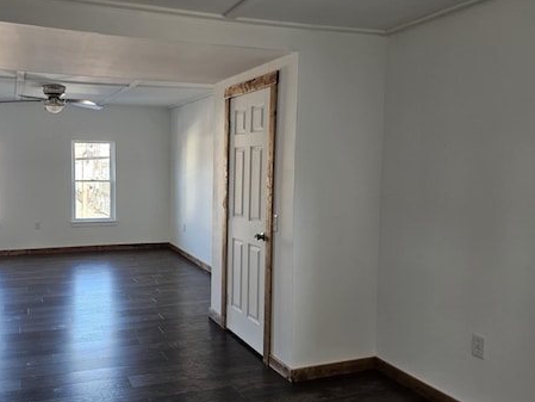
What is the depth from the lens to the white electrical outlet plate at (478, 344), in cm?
282.2
